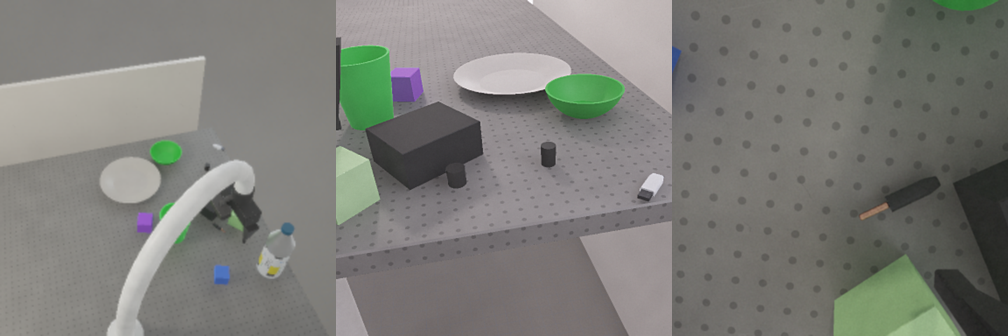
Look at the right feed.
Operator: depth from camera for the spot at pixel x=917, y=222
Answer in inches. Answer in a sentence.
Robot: The spot at pixel x=917, y=222 has a depth from the camera of 6.6 in.
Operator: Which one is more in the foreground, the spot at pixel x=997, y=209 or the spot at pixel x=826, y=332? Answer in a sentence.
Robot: Between the spot at pixel x=997, y=209 and the spot at pixel x=826, y=332, the lens is nearest to the spot at pixel x=997, y=209.
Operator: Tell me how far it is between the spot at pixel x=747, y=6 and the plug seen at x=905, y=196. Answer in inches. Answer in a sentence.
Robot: A straight line from the spot at pixel x=747, y=6 to the plug seen at x=905, y=196 would be 5.2 in long.
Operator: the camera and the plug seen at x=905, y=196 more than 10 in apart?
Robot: No.
